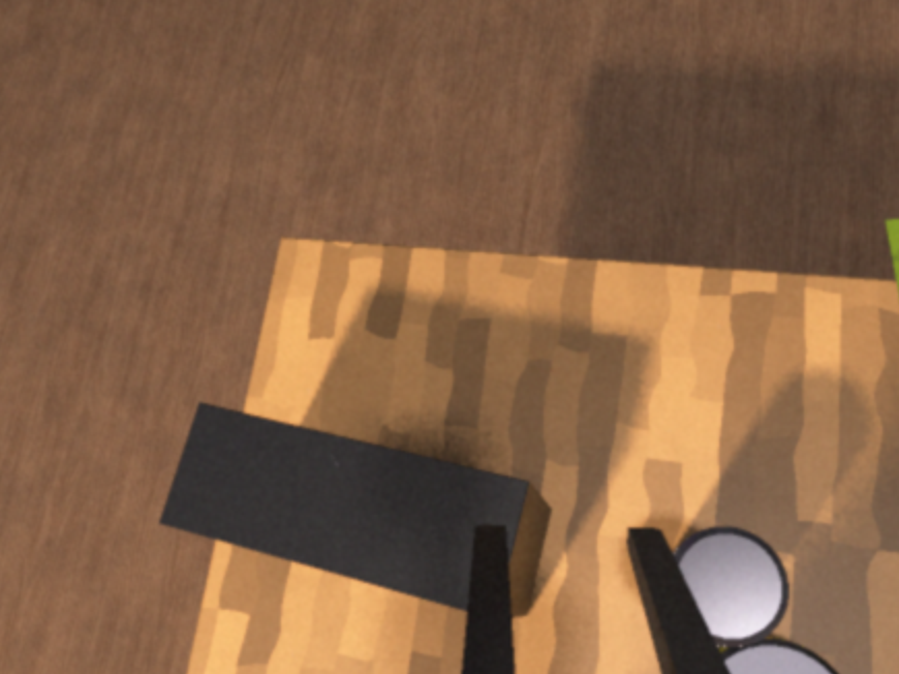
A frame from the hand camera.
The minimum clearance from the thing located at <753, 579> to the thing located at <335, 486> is 7.1 cm.
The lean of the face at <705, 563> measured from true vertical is 90°.
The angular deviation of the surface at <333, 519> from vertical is 90°.
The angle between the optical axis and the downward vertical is 21°.
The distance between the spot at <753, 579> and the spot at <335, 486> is 20.2 cm.
